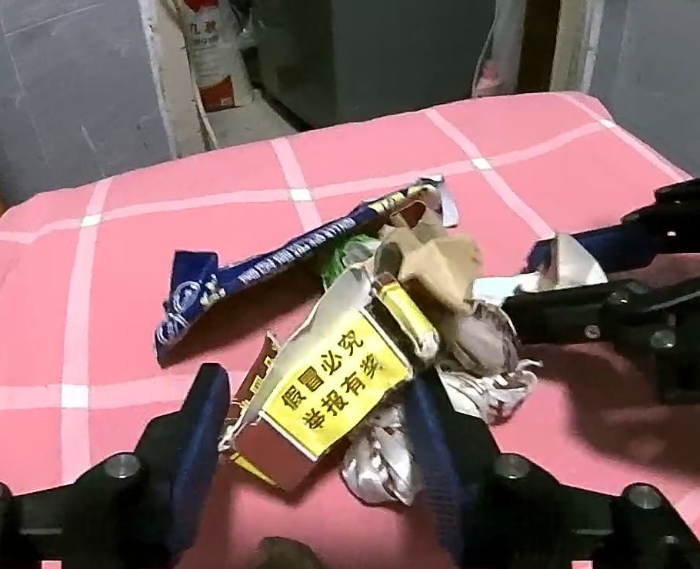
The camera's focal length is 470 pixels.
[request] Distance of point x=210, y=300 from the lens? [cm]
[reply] 14.7 centimeters
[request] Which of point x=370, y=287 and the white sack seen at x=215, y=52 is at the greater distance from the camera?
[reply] the white sack seen at x=215, y=52
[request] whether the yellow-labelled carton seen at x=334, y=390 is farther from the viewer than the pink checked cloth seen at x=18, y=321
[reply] no
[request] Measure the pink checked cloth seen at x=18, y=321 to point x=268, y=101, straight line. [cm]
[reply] 139.3 centimeters
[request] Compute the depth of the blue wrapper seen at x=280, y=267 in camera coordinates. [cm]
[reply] 16.4 centimeters
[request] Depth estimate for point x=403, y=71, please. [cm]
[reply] 103.0 centimeters
